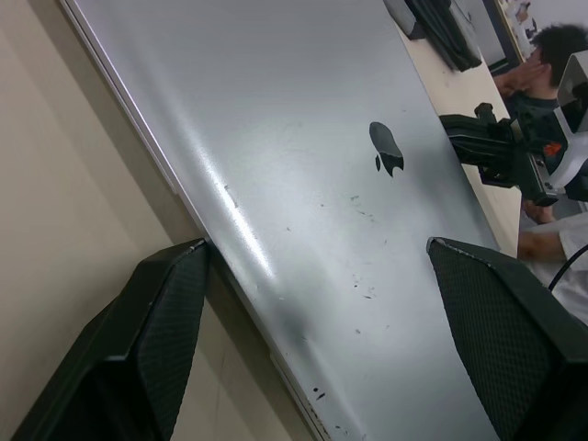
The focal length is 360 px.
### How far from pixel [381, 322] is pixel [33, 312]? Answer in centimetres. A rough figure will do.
10

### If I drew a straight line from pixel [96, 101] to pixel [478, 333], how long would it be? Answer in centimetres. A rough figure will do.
11

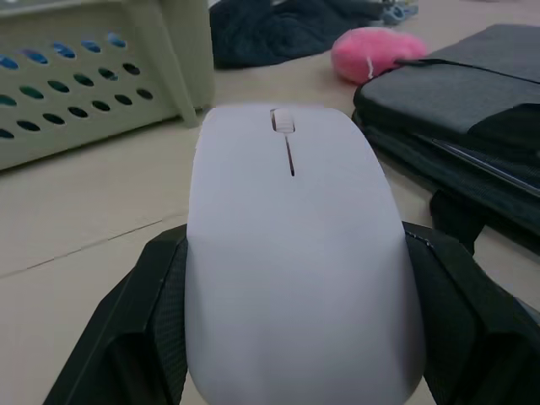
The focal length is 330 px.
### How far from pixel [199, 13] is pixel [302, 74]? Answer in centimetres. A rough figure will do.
15

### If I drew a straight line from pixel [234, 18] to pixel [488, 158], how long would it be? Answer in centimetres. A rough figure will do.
32

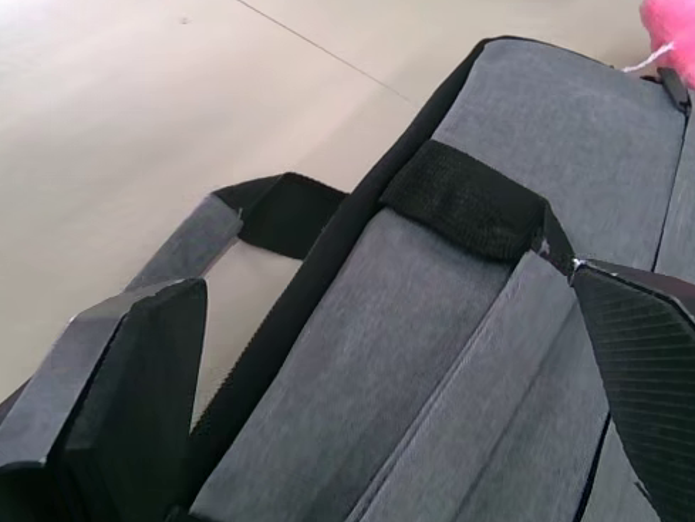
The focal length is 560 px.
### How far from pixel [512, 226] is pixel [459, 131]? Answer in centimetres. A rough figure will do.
5

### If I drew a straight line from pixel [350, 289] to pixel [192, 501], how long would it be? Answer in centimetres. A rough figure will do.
7

